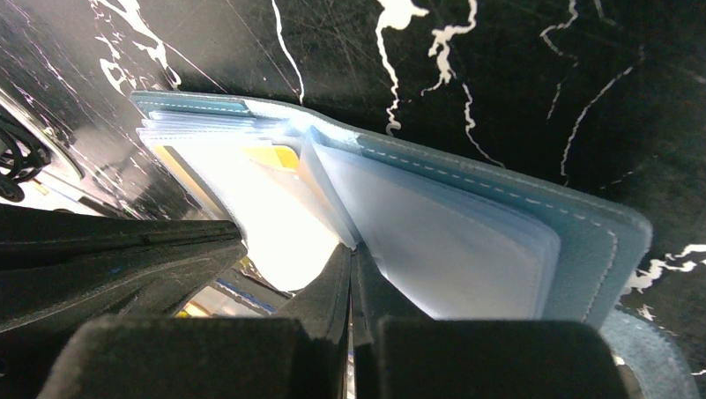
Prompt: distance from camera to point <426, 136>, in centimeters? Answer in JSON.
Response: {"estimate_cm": 8.9}

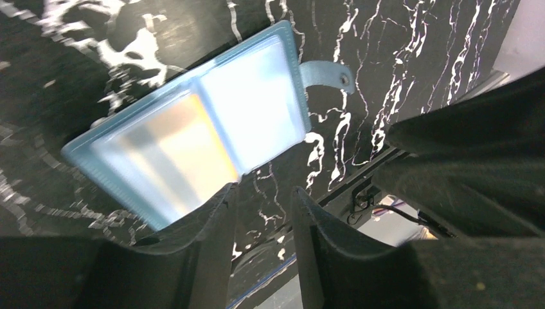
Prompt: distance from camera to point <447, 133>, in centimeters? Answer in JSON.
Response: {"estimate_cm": 15.6}

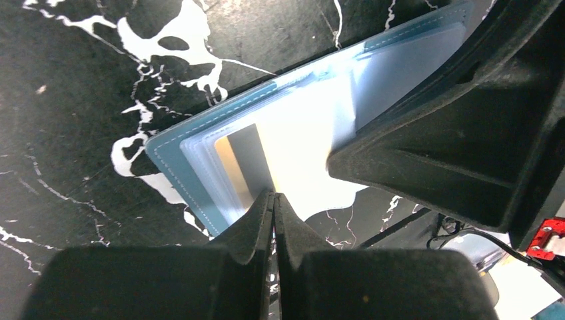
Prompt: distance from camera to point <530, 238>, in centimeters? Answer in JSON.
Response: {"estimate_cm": 10.0}

